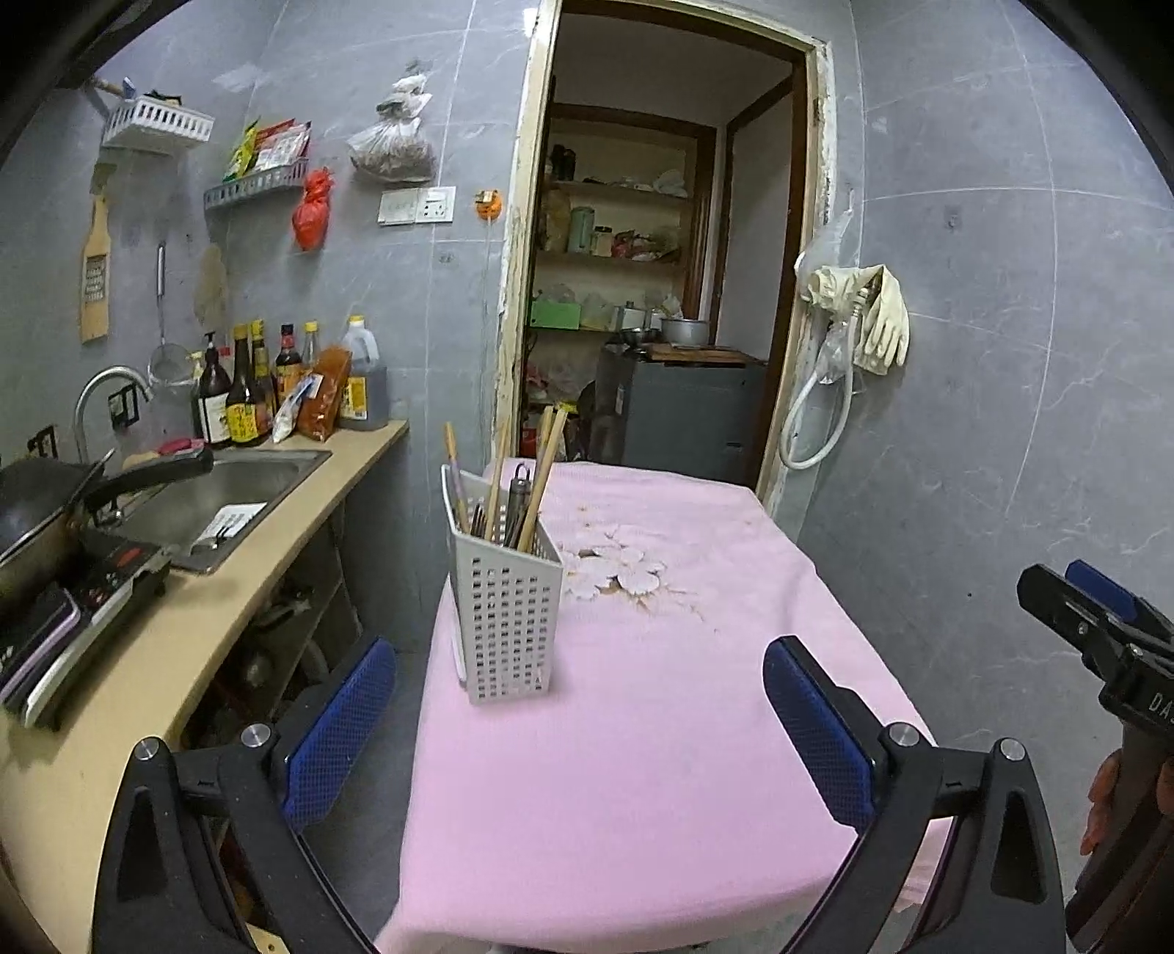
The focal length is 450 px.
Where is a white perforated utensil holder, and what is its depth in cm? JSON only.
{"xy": [507, 591], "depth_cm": 29.5}
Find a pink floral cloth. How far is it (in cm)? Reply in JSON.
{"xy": [642, 806], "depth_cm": 26.9}
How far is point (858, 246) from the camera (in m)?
0.816
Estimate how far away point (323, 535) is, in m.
0.945
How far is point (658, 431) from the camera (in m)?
1.408
